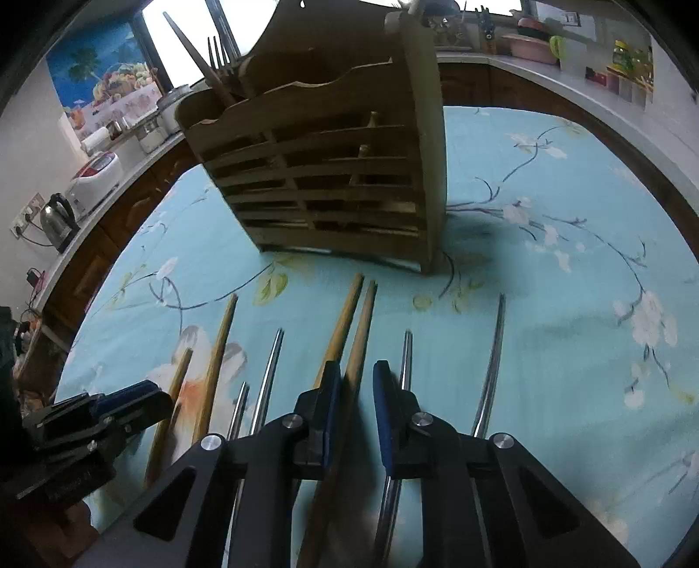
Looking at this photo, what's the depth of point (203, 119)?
around 10.8 cm

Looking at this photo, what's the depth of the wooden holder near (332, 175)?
around 11.5 cm

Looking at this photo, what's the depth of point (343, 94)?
around 7.8 cm

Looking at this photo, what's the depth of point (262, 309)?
around 15.9 cm

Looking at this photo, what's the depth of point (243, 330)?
around 15.3 cm

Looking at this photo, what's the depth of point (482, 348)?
around 11.2 cm

